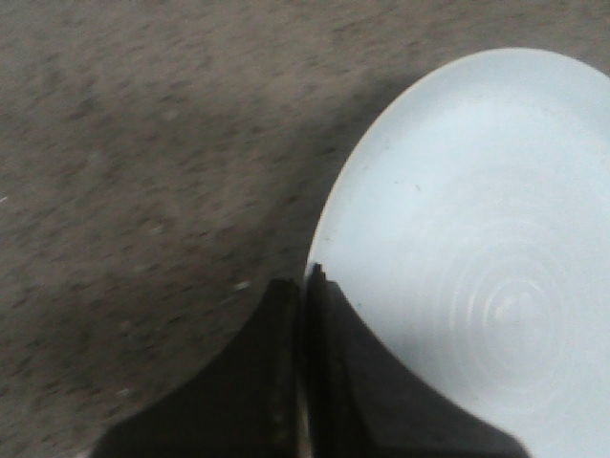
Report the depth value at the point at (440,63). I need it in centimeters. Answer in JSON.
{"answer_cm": 21.0}
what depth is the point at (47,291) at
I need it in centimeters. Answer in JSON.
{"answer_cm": 15.7}
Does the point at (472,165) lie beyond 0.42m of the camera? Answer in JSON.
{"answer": false}
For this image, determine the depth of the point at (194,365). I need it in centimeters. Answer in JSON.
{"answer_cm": 16.2}
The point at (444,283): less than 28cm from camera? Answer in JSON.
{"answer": true}
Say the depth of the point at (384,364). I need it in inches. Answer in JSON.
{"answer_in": 3.2}
